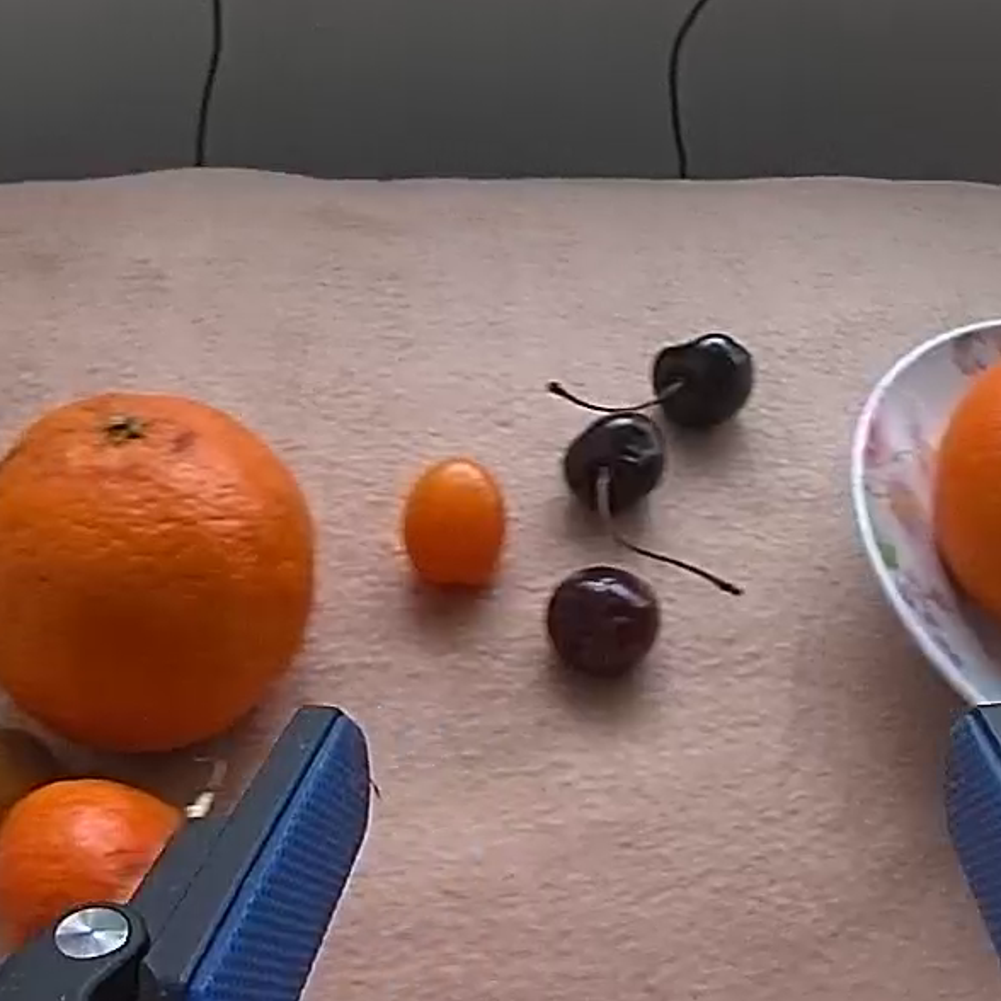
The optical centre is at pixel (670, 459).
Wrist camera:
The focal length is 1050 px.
Output the position of the kumquat relative to the camera: x, y, z in meters, axes x right, y down, z forward.
(-0.045, 0.015, 0.227)
With the camera at the origin and axes x right, y down, z forward, what are the coordinates of the small mandarin in meters?
(-0.088, 0.061, 0.134)
